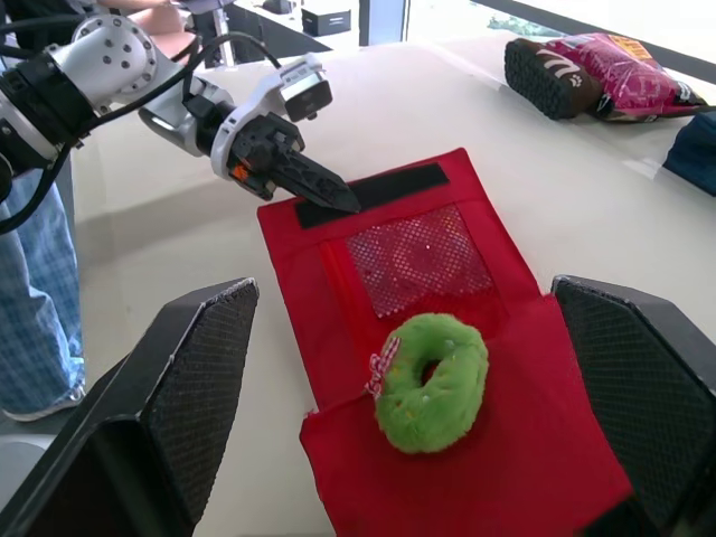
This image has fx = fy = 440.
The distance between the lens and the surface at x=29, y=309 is 776 millimeters.
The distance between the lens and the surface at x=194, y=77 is 350 millimeters.
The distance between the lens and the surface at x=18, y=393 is 864 millimeters.
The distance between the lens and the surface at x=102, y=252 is 370 millimeters.
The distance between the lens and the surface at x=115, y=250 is 372 millimeters.
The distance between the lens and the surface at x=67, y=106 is 329 millimeters.
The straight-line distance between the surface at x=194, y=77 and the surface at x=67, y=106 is 97 millimeters.
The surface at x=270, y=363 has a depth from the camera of 285 millimeters.
